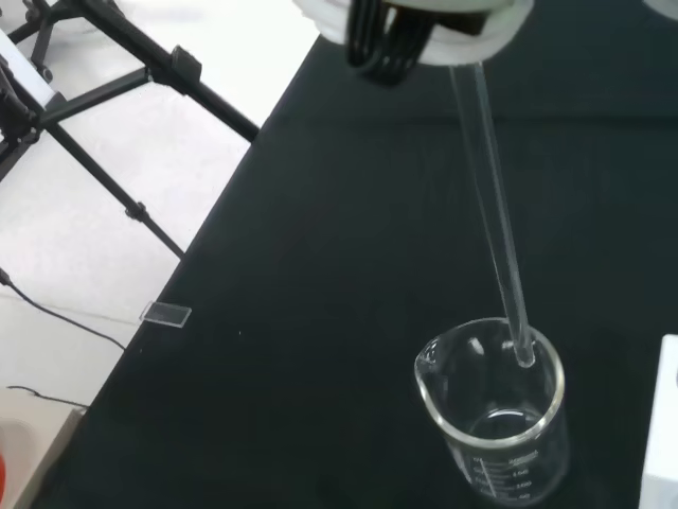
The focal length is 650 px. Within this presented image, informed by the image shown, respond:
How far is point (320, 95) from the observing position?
687 millimetres

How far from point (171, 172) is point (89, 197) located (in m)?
0.30

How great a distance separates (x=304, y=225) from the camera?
22.53 inches

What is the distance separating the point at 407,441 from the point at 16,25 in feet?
9.69

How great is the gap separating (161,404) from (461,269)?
25.1 centimetres

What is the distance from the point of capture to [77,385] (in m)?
1.63

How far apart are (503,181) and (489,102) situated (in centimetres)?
10.3

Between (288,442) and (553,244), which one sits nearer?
(288,442)

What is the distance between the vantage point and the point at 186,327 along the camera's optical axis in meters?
0.54

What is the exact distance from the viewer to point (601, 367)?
1.338 ft

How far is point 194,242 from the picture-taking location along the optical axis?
1.985 feet

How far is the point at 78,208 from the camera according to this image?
6.889 feet

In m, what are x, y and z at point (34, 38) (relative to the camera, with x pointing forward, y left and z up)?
(2.755, 1.298, 0.916)

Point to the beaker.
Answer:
(497,425)

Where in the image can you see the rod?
[493, 203]

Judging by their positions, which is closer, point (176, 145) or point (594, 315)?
point (594, 315)

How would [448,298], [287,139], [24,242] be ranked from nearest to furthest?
[448,298]
[287,139]
[24,242]

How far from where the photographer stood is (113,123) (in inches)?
91.56

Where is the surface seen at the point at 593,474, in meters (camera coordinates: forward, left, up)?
(0.371, -0.143, -0.125)
